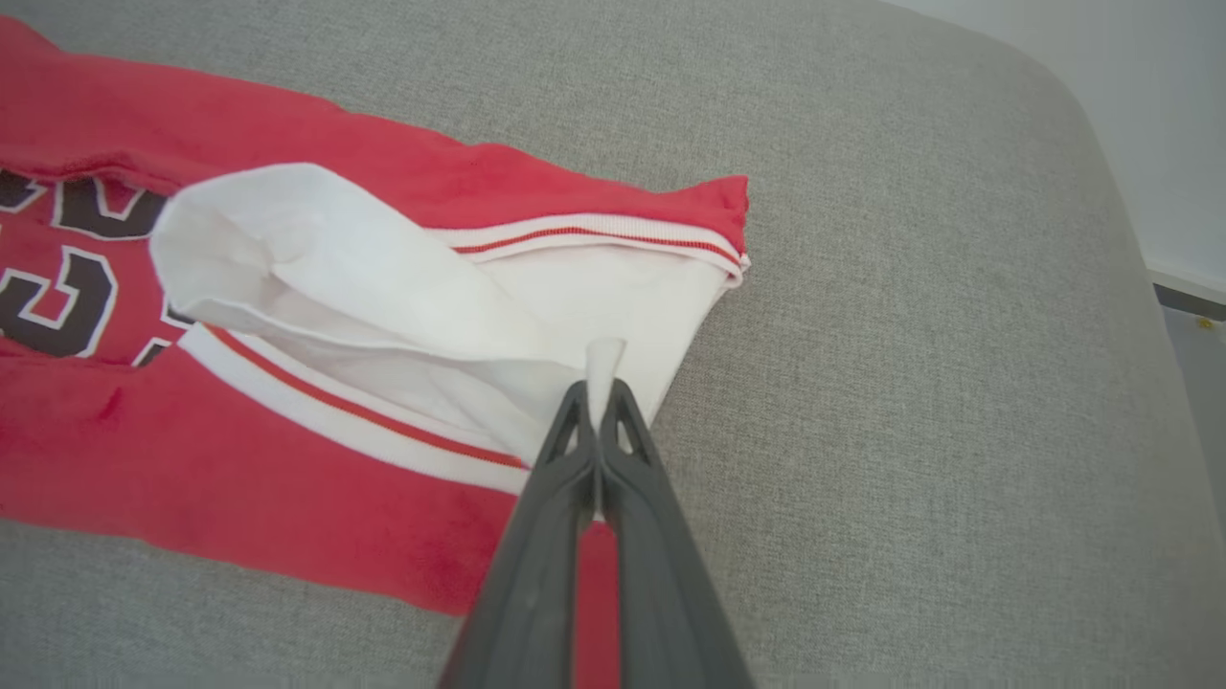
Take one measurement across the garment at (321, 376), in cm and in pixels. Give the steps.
True size ≈ 17.1 cm
Edges: (279, 571), (377, 118)
Size in the image = √((377 - 279)² + (571 - 118)²) = 463 px
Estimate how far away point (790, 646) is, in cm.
15.5
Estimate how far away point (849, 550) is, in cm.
16.4
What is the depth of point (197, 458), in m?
0.14
